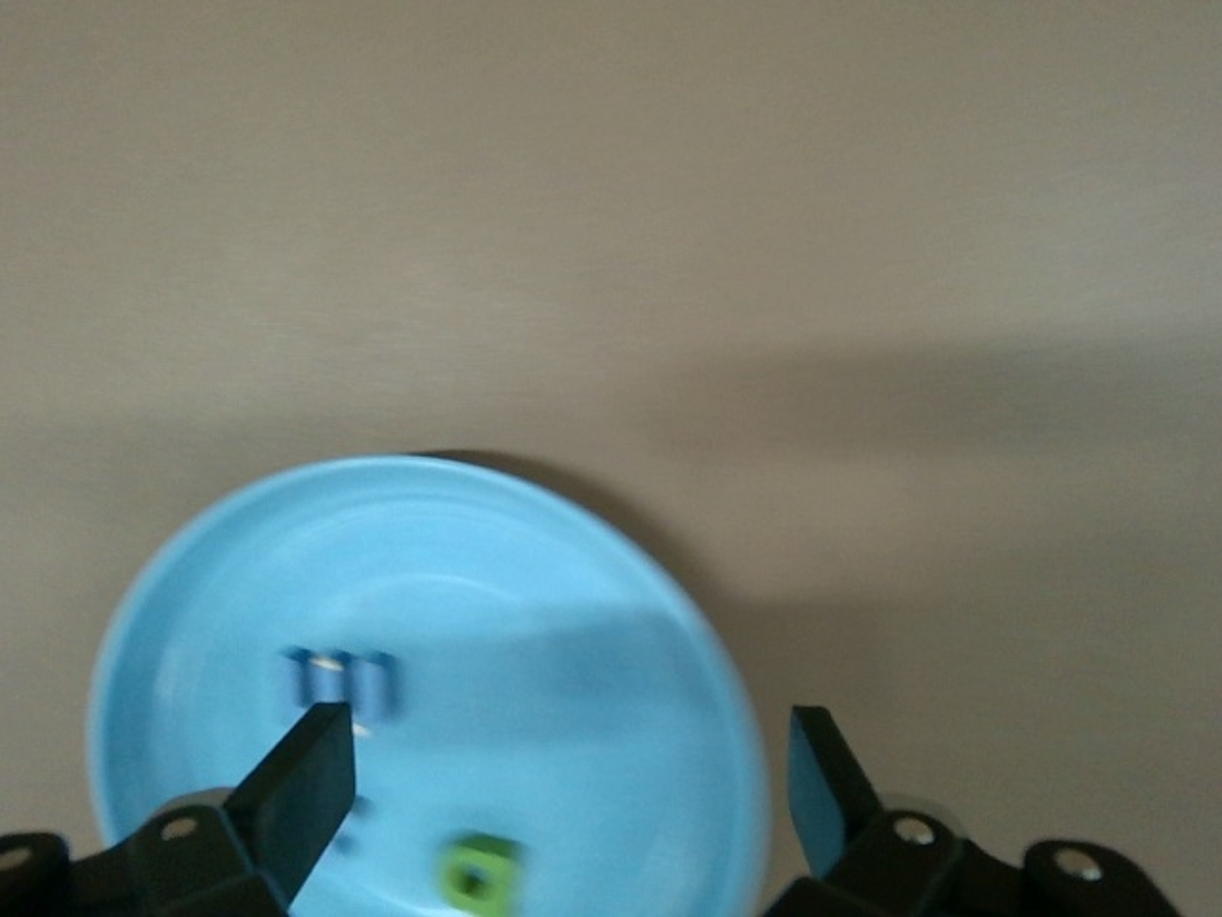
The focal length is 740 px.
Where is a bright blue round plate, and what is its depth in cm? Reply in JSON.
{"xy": [575, 633], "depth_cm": 22.4}
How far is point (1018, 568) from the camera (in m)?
0.213
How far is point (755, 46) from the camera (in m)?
0.203
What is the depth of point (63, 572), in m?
0.245
